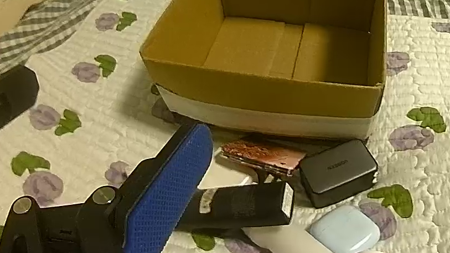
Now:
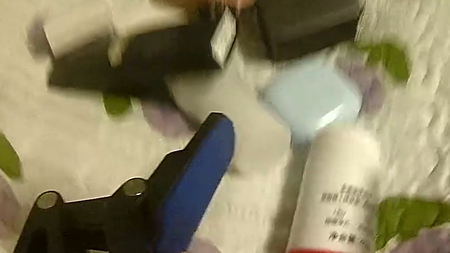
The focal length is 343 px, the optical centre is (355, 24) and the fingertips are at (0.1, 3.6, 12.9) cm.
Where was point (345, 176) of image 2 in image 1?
out of view
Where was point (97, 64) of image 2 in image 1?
[188, 215]
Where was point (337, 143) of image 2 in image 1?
out of view
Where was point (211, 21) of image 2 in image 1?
[271, 184]
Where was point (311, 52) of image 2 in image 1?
[341, 200]
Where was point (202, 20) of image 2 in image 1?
[262, 181]
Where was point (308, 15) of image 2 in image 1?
[339, 178]
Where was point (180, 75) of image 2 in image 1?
[258, 226]
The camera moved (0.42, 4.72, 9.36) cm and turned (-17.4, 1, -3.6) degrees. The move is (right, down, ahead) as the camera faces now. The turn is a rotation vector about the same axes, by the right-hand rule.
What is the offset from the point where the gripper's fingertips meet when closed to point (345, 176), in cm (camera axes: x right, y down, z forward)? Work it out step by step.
Same point in image 1: out of view, so can't triangulate
Depth ≈ 13.4 cm
Right of the camera ≈ -0.4 cm
Down from the camera ≈ 6.4 cm
From the fingertips = (right, down, depth) - fingertips = (-0.4, 6.4, 13.4) - (0.1, 3.6, 12.9) = (-0.5, 2.8, 0.5) cm
Is that point where the fingertips would close? no
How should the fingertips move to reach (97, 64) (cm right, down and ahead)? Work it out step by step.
Same point in image 1: (188, 215)
Lens distortion: too large to triangulate
Depth ≈ 15.2 cm
Right of the camera ≈ -14.5 cm
Down from the camera ≈ 2.2 cm
From the fingertips = (right, down, depth) - fingertips = (-14.5, 2.2, 15.2) - (0.1, 3.6, 12.9) = (-14.6, -1.4, 2.3) cm
Is that point where the fingertips would close? no
